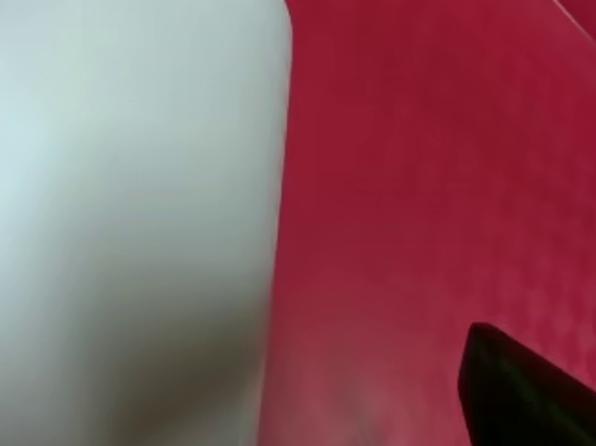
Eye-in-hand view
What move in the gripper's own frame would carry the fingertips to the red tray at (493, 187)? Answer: 9.3cm right; 3.8cm down; 11.8cm forward
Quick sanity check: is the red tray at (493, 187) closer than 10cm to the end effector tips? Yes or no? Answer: no
